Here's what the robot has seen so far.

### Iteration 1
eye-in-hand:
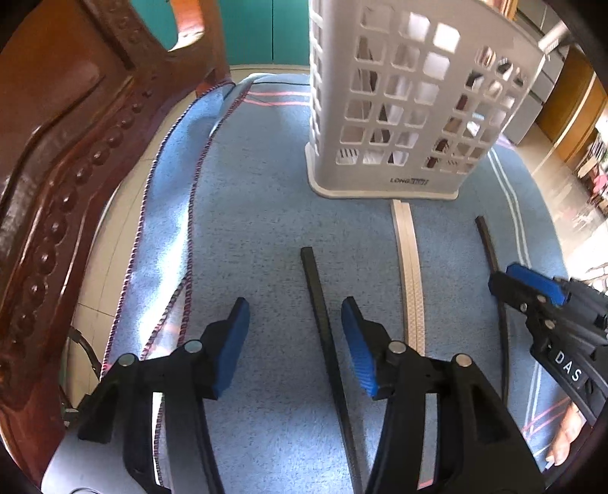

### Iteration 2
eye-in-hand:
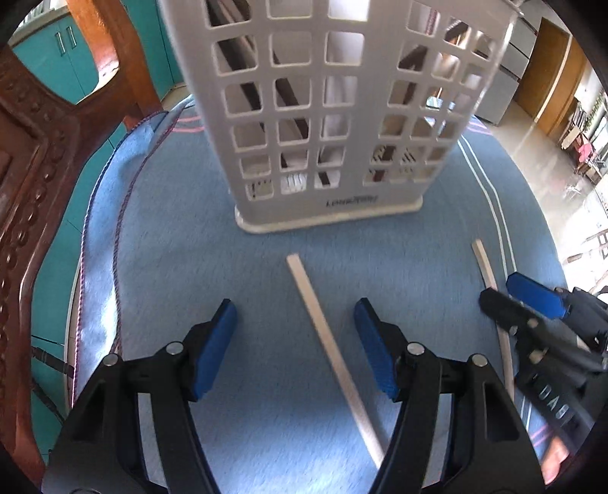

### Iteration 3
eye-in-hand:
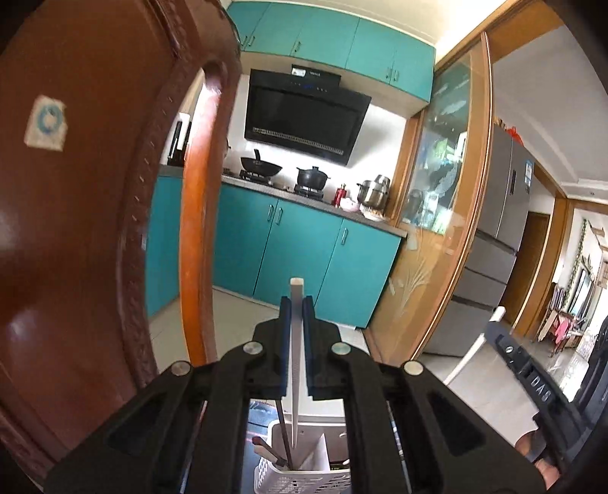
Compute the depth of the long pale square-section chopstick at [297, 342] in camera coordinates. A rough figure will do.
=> roughly 0.12 meters
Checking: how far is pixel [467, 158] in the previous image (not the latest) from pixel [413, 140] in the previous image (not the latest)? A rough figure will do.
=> roughly 0.13 meters
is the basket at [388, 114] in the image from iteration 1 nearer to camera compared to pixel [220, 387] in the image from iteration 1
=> nope
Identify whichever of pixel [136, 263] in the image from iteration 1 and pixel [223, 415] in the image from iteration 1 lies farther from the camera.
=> pixel [136, 263] in the image from iteration 1
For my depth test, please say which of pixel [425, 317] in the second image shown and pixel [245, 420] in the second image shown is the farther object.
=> pixel [425, 317] in the second image shown
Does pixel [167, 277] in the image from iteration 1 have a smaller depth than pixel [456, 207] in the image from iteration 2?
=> yep
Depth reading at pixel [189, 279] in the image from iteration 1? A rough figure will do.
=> roughly 0.12 meters
